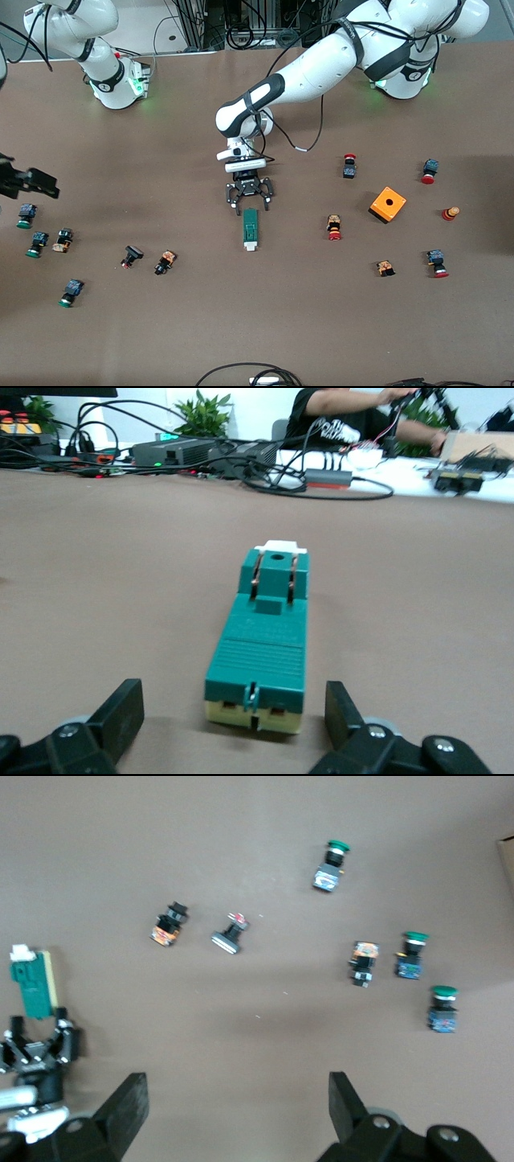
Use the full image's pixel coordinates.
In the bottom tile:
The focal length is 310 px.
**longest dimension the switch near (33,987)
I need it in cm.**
Approximately 13.8 cm.

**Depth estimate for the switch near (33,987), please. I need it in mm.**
Approximately 551 mm.

